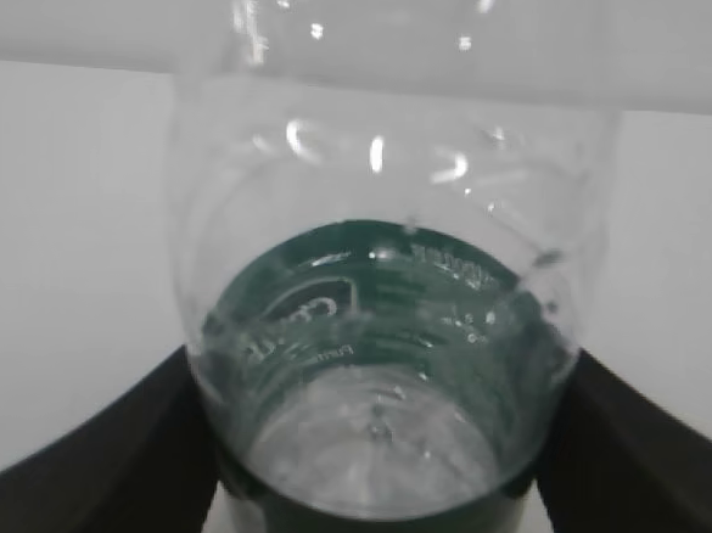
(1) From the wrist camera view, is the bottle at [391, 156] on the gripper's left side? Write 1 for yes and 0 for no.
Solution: 0
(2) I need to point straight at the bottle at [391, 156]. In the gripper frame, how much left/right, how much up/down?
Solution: right: 0.014 m / down: 0.027 m
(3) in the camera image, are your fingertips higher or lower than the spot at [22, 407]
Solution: higher
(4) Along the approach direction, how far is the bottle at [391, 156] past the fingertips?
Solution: 0.211 m
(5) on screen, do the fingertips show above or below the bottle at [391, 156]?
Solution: below
